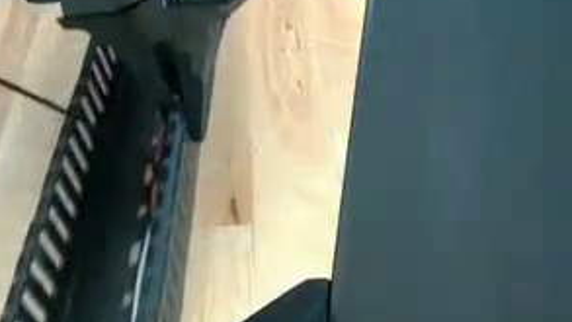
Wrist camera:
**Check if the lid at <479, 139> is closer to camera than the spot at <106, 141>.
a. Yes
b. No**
a

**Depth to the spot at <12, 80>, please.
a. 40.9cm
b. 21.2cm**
a

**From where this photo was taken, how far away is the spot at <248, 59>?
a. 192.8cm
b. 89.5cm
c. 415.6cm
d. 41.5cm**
d

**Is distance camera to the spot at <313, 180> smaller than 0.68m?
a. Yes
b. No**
a

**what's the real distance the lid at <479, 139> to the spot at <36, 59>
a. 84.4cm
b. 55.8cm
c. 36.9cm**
c

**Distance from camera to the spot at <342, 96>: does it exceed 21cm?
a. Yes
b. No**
a

